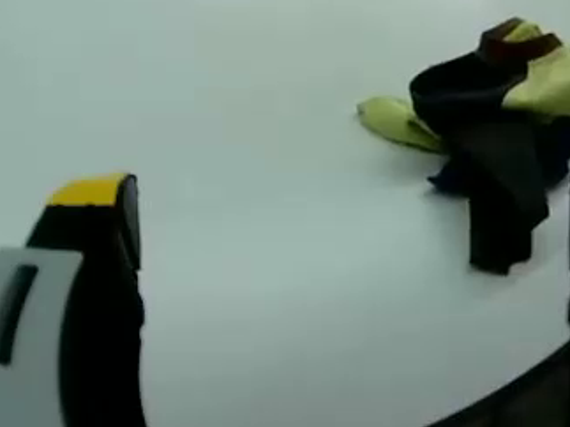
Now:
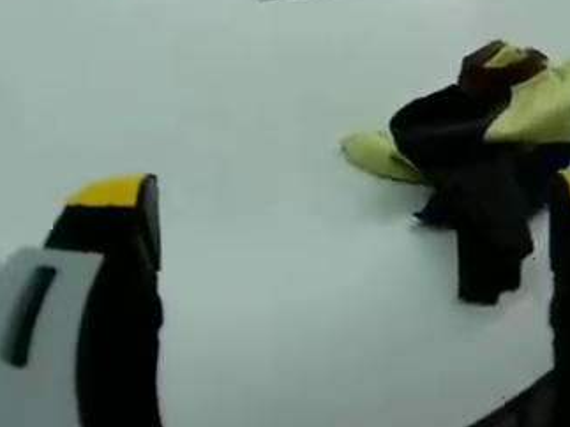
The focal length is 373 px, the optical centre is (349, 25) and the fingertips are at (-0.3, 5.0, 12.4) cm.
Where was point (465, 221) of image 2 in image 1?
[480, 187]
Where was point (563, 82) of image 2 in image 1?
out of view
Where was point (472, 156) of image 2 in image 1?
[490, 122]
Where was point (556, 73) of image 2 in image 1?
out of view
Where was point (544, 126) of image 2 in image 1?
[560, 97]
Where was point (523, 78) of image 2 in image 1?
[540, 54]
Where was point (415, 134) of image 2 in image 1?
[434, 99]
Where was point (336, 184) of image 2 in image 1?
[349, 149]
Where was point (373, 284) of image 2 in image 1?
[383, 247]
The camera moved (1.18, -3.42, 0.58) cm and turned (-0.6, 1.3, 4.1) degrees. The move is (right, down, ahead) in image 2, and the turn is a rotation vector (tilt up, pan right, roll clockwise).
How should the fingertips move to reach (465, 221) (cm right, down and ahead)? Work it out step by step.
Match in image 1: (480, 187)
Lens distortion: too large to triangulate
Depth ≈ 24.0 cm
Right of the camera ≈ 8.5 cm
Down from the camera ≈ 14.6 cm
Offset = (right, down, depth) − fingertips = (8.5, 14.6, 24.0) − (-0.3, 5.0, 12.4) = (8.8, 9.6, 11.6) cm
Is that point where the fingertips would close? no
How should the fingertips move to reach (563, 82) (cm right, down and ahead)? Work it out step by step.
Match in image 1: out of view, so can't triangulate
Depth ≈ 26.8 cm
Right of the camera ≈ 17.6 cm
Down from the camera ≈ 4.7 cm
Offset = (right, down, depth) − fingertips = (17.6, 4.7, 26.8) − (-0.3, 5.0, 12.4) = (17.9, -0.3, 14.4) cm
Is that point where the fingertips would close? no
